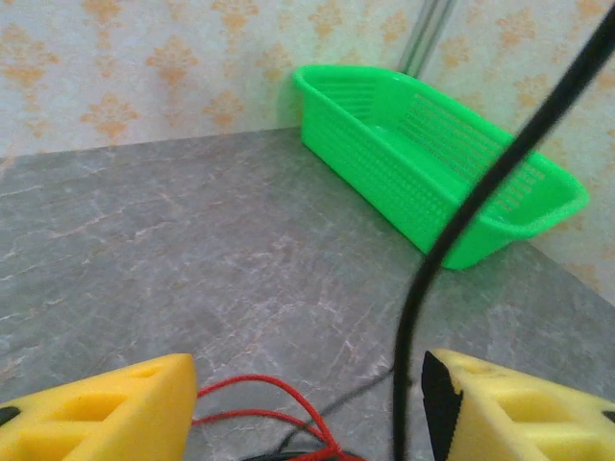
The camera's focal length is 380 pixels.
Q1. Distance, the spot at pixel (201, 98) to the spot at pixel (273, 355), in millimeters? A rough figure will do. Return JSON.
A1. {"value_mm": 339}

Q2. How far into the scene is the spot at pixel (40, 378), counting from the camera, in millimeters? A rough figure will do. Return JSON.
A2. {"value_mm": 241}

Q3. I want to know how far the spot at pixel (78, 413) is from the camera. Report lengths in millimeters. A rough figure will do. Return JSON.
A3. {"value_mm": 73}

Q4. Is the spot at pixel (273, 355) more distant from the camera than 500 mm? Return JSON.
A4. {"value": false}

